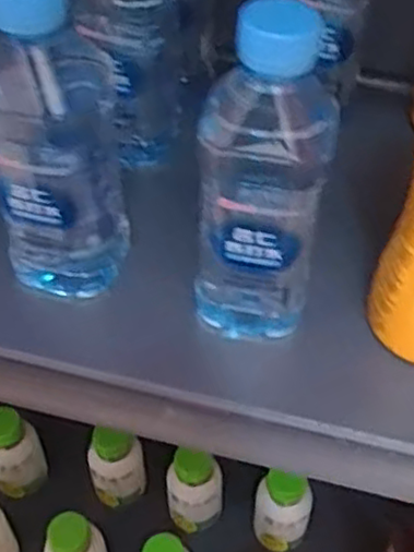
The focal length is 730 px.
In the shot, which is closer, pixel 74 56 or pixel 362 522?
pixel 74 56

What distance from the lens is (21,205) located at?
1.187 feet

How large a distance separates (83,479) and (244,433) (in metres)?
0.547

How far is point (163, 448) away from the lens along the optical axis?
0.812 meters

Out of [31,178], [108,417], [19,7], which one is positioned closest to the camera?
[19,7]

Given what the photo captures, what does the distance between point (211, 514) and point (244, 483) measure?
0.166 ft

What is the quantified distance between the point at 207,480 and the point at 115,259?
16.54 inches

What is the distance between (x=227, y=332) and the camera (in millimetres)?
390

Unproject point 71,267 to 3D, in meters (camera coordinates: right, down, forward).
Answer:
(-0.075, -0.005, 0.407)

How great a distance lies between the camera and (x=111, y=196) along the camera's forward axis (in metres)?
0.402

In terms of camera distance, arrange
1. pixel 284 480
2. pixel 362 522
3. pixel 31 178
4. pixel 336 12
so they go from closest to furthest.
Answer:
pixel 31 178
pixel 336 12
pixel 284 480
pixel 362 522

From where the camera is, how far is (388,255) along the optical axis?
0.355m

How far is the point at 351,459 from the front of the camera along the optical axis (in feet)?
1.190

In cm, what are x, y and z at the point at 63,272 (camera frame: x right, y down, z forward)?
(-7.8, -0.2, 40.4)

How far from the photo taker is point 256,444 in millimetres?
370

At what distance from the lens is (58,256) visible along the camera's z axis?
0.406m

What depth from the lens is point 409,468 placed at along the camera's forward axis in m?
0.360

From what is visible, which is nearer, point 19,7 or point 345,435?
point 19,7

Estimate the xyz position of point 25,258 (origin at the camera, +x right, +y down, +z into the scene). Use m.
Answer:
(-0.099, -0.010, 0.403)

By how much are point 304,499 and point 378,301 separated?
0.434 meters

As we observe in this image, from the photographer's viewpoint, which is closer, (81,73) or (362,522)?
(81,73)

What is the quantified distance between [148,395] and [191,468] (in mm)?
416

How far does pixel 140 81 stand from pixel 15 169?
0.420 ft
